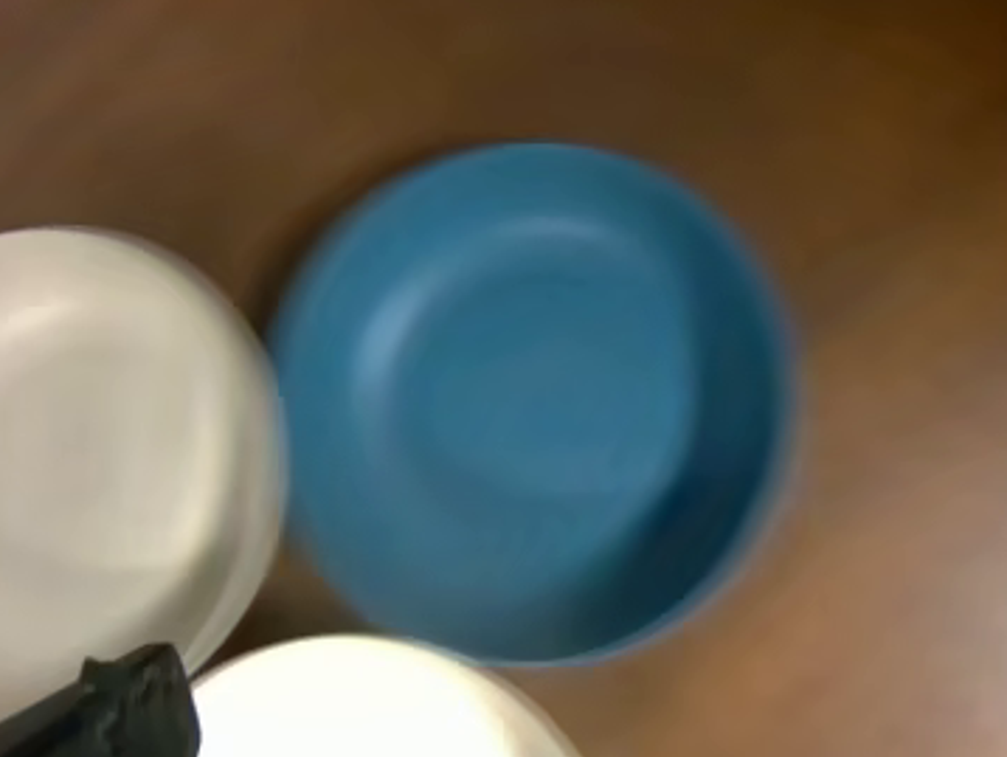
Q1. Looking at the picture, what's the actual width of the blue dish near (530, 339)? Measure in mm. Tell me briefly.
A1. Around 206mm across.

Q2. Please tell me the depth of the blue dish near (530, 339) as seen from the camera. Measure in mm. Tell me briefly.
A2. About 401mm from the camera.

